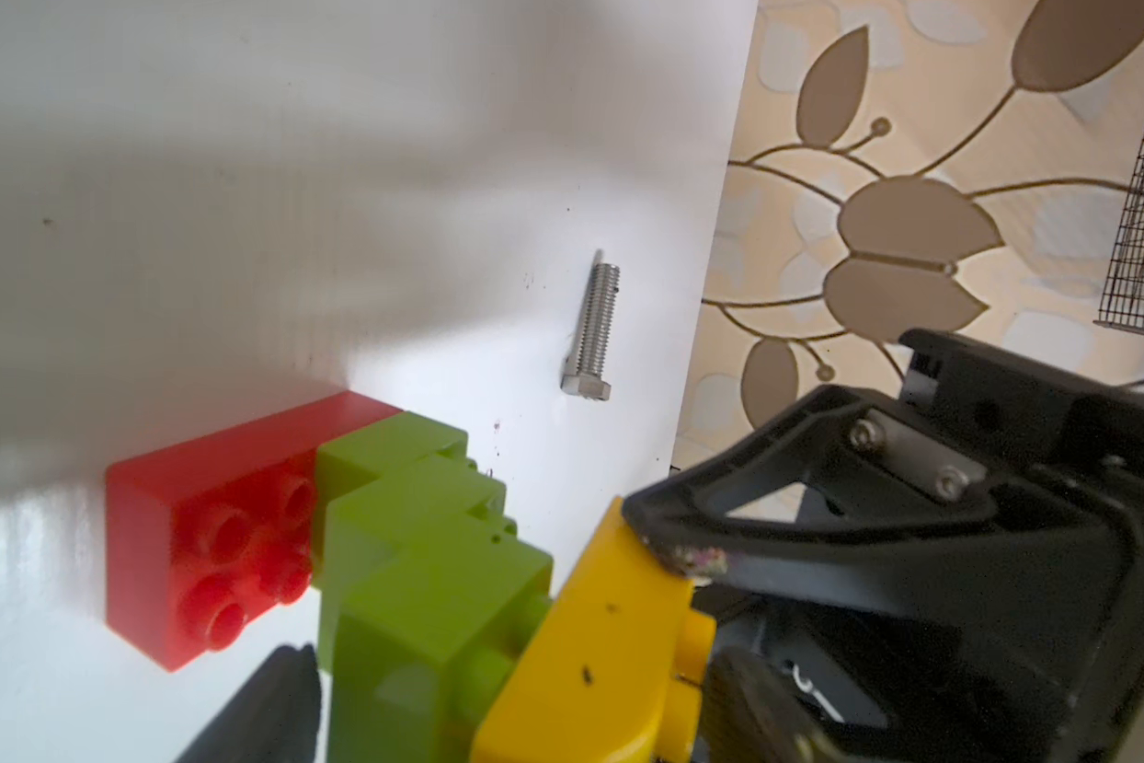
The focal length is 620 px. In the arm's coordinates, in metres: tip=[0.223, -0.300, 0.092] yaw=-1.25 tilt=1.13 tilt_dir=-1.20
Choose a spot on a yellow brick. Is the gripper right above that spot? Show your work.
Yellow brick: at (579, 687)
Going straight down, the gripper lands at: (260, 563)
Gap right in the picture ≈ -0.010 m, ignoring height (the point only appears right of the landing spot because of the viewpoint)
Gap up in the picture ≈ 0.016 m, ignoring height (the point only appears below the landing spot because of the viewpoint)
Picture right, in the arm's axes = (cos(yaw), sin(yaw)) = (cos(-1.25), sin(-1.25)) = (0.315, -0.949)
Picture up, in the arm's axes = (-sin(yaw), cos(yaw)) = (0.949, 0.315)
Move = gap right · picture right + gap up · picture up = -0.010 · (0.315, -0.949) + 0.016 · (0.949, 0.315) = (0.012, 0.015) m
New position = tip + move = (0.223, -0.300) + (0.012, 0.015) = (0.235, -0.285) m
Length of the move = √(0.012² + 0.015²) = 0.019 m
Lined up (within 0.02 m)? 0.019 < 0.02, so yes
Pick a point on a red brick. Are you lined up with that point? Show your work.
Red brick: at (207, 534)
Going straight down, the gripper lands at: (260, 563)
Gap right in the picture ≈ -0.009 m
Gap up in the picture ≈ 0.012 m
Picture right, in the arm's axes = (cos(yaw), sin(yaw)) = (cos(-1.25), sin(-1.25)) = (0.315, -0.949)
Picture up, in the arm's axes = (-sin(yaw), cos(yaw)) = (0.949, 0.315)
Move = gap right · picture right + gap up · picture up = -0.009 · (0.315, -0.949) + 0.012 · (0.949, 0.315) = (0.009, 0.012) m
New position = tip + move = (0.223, -0.300) + (0.009, 0.012) = (0.232, -0.288) m
Length of the move = √(0.009² + 0.012²) = 0.015 m
Lined up (within 0.02 m)? 0.015 < 0.02, so yes
